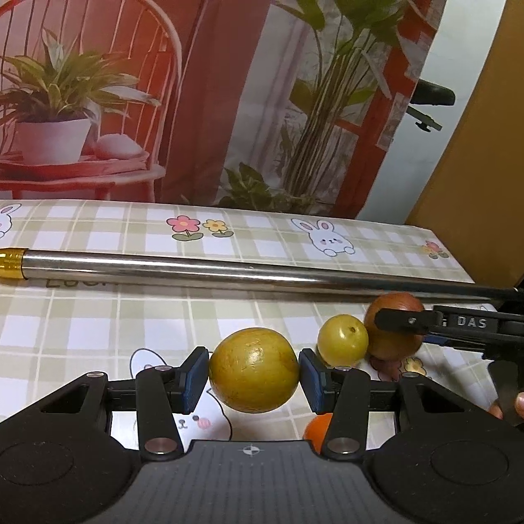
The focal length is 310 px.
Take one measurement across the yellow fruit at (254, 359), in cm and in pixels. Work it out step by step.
True size ≈ 3.9 cm
Edges: (254, 327), (254, 413)
Size in pixels = 413 - 327 = 86 px
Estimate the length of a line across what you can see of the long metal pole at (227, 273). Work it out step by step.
True size ≈ 2.5 cm
Edges: (226, 289), (228, 260)
Size in pixels = √((228 - 226)² + (289 - 260)²) = 29 px
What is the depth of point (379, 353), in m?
0.242
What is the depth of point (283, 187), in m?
0.606
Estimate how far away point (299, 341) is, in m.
0.260
